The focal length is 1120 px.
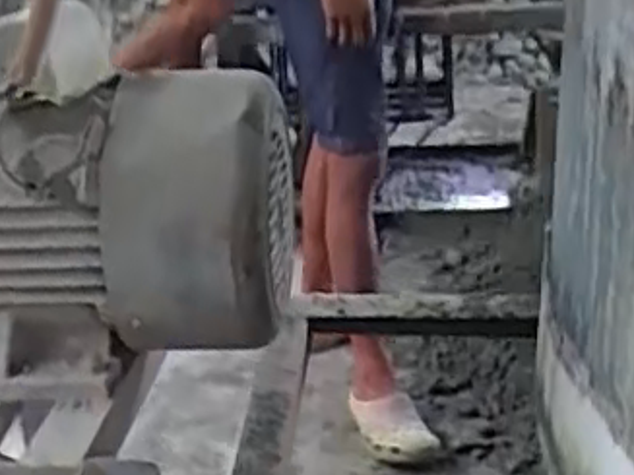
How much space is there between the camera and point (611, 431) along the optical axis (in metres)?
0.932

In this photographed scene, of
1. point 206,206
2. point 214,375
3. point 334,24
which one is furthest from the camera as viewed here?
point 214,375

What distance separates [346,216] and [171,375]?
58.3 cm

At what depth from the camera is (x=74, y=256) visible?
3.161 feet

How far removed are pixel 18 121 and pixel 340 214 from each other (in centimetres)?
136.1

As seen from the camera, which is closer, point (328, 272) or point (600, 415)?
point (600, 415)

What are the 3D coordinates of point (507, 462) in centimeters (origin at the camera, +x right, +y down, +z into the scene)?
(36.2, 42.9, 216.8)

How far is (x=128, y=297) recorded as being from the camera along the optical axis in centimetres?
102.9

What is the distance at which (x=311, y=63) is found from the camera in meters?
2.350

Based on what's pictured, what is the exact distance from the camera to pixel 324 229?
2321 millimetres

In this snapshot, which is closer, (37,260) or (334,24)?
(37,260)

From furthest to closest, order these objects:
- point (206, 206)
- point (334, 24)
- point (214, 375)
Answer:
point (214, 375) → point (334, 24) → point (206, 206)

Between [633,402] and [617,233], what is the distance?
0.447 ft

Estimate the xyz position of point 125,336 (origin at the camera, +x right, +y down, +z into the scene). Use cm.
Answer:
(-17.5, 9.0, 101.4)

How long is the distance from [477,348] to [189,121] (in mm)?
1532

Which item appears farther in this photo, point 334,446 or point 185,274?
point 334,446

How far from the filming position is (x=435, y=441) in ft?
7.104

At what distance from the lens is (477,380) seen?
245.4 centimetres

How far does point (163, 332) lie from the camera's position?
3.421ft

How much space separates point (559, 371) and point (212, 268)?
0.346 m

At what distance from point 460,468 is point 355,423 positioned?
0.794 ft

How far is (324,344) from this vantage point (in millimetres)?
2590

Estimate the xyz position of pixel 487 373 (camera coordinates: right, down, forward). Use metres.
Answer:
(0.362, 0.289, 2.414)
